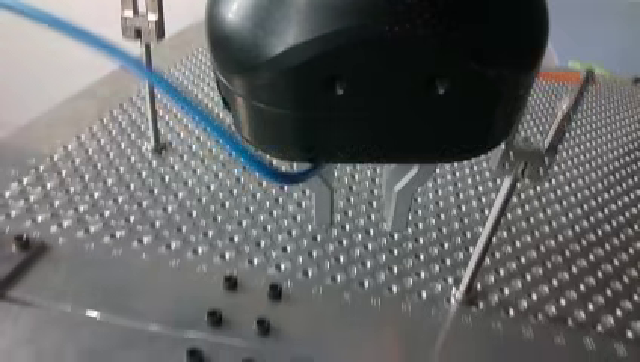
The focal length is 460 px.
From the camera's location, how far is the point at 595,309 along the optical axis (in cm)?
32.2

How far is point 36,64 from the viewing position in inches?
59.65

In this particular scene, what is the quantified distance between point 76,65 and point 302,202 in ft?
4.701

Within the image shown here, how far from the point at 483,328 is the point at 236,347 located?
0.157 meters

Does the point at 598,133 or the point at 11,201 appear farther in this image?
the point at 598,133

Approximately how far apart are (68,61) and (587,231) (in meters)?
1.594

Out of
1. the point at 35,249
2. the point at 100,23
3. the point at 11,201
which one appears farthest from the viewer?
the point at 100,23

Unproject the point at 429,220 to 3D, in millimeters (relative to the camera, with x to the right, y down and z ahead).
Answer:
(90, 26, 390)

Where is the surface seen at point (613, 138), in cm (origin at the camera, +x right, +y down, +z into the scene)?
(36.7, -6.7, 58.4)

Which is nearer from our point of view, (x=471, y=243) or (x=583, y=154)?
(x=471, y=243)

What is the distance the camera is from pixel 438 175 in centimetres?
45.4

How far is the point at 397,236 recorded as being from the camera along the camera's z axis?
1.203ft

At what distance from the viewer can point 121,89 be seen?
1.743 feet

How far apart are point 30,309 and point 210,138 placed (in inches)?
9.38

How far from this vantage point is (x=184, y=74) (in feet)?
1.936

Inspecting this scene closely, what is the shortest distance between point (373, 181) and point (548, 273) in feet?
0.540

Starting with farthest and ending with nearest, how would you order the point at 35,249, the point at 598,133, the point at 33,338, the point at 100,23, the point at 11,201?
the point at 100,23 > the point at 598,133 > the point at 11,201 > the point at 35,249 > the point at 33,338

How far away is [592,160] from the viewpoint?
0.523 m

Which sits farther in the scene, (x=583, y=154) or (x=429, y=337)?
(x=583, y=154)

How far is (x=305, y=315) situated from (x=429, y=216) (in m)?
0.156

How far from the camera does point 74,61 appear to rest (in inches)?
58.97

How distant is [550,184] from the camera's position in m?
0.464

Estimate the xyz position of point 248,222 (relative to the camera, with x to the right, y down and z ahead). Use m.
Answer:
(-0.059, 0.025, 0.358)
